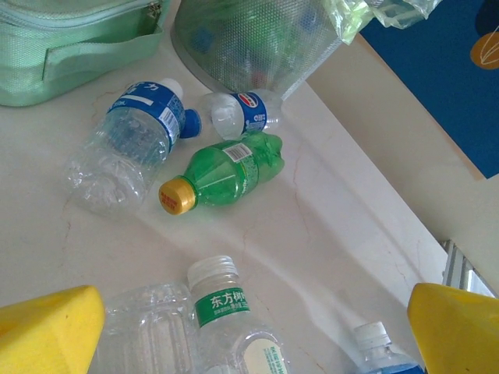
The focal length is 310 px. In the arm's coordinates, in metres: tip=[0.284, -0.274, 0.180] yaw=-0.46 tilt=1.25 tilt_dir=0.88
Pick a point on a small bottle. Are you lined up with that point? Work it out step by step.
Small bottle: pixel (242, 113)
Where the gripper would land if it went straight down: (141, 365)
Gap right in the image ≈ 0.055 m
Gap up in the image ≈ 0.264 m
Image right, in the arm's axes = (cos(yaw), sin(yaw)) = (cos(-0.46), sin(-0.46)) = (0.896, -0.444)
Image up, in the arm's axes = (-sin(yaw), cos(yaw)) = (0.444, 0.896)
Move = gap right × image right + gap up × image up = 0.055 × (0.896, -0.444) + 0.264 × (0.444, 0.896) = (0.166, 0.212) m
Goal = tip + move = (0.284, -0.274) + (0.166, 0.212) = (0.450, -0.062) m
Length of the move = √(0.166² + 0.212²) = 0.269 m
Lined up (within 0.02 m)? 0.269 ≥ 0.02, so no
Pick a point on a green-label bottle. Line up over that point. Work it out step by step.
Green-label bottle: pixel (226, 308)
Where the gripper would land if it went straight down: (141, 365)
Gap right in the image ≈ 0.057 m
Gap up in the image ≈ 0.046 m
Image right, in the arm's axes = (cos(yaw), sin(yaw)) = (cos(-0.46), sin(-0.46)) = (0.896, -0.444)
Image up, in the arm's axes = (-sin(yaw), cos(yaw)) = (0.444, 0.896)
Move = gap right × image right + gap up × image up = 0.057 × (0.896, -0.444) + 0.046 × (0.444, 0.896) = (0.071, 0.016) m
Goal = tip + move = (0.284, -0.274) + (0.071, 0.016) = (0.355, -0.258) m
Length of the move = √(0.071² + 0.016²) = 0.073 m
Lined up to begin with (within 0.02 m)? 0.073 ≥ 0.02, so no
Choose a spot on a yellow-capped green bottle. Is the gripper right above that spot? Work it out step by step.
Yellow-capped green bottle: pixel (226, 171)
Where the gripper would land if it went straight down: (141, 365)
Gap right in the image ≈ 0.040 m
Gap up in the image ≈ 0.160 m
Image right, in the arm's axes = (cos(yaw), sin(yaw)) = (cos(-0.46), sin(-0.46)) = (0.896, -0.444)
Image up, in the arm's axes = (-sin(yaw), cos(yaw)) = (0.444, 0.896)
Move = gap right × image right + gap up × image up = 0.040 × (0.896, -0.444) + 0.160 × (0.444, 0.896) = (0.107, 0.126) m
Goal = tip + move = (0.284, -0.274) + (0.107, 0.126) = (0.391, -0.148) m
Length of the move = √(0.107² + 0.126²) = 0.165 m
Lined up (within 0.02 m)? 0.165 ≥ 0.02, so no
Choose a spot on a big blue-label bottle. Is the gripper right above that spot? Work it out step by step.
Big blue-label bottle: pixel (132, 144)
Where the gripper would land if it went straight down: (141, 365)
Gap right in the image ≈ -0.044 m
Gap up in the image ≈ 0.142 m
Image right, in the arm's axes = (cos(yaw), sin(yaw)) = (cos(-0.46), sin(-0.46)) = (0.896, -0.444)
Image up, in the arm's axes = (-sin(yaw), cos(yaw)) = (0.444, 0.896)
Move = gap right × image right + gap up × image up = -0.044 × (0.896, -0.444) + 0.142 × (0.444, 0.896) = (0.024, 0.147) m
Goal = tip + move = (0.284, -0.274) + (0.024, 0.147) = (0.308, -0.127) m
Length of the move = √(0.024² + 0.147²) = 0.149 m
Lined up (within 0.02 m)? 0.149 ≥ 0.02, so no
